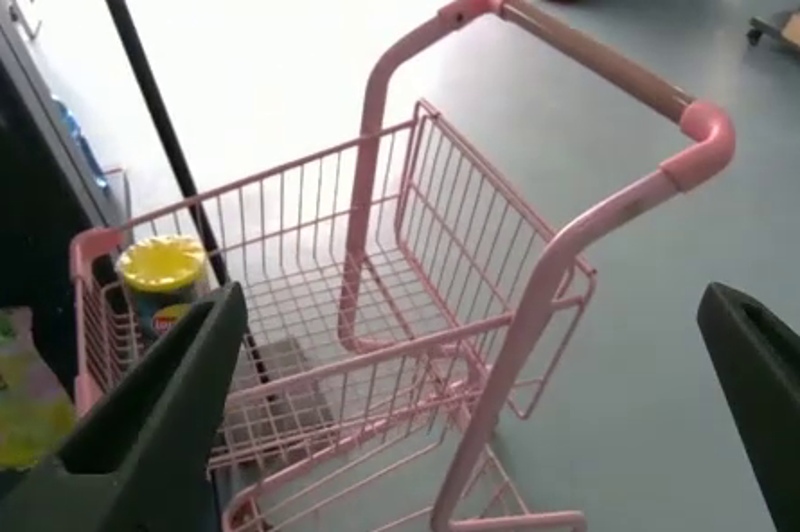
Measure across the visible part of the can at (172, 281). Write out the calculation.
Real size ≈ 6.1 cm
Edges: (130, 296), (202, 271)
Size in pixels = √((202 − 130)² + (296 − 271)²) = 76 px
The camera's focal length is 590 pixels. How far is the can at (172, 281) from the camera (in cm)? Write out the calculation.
Distance from the camera = focal length × real size / size in pixels = 590 × 6.1 / 76 = 47.4 cm
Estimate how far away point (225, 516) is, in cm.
107.9
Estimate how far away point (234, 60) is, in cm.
284.2
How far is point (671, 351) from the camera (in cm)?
153.4
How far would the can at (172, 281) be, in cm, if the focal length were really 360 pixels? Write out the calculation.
Distance from the camera = focal length × real size / size in pixels = 360 × 6.1 / 76 = 28.9 cm
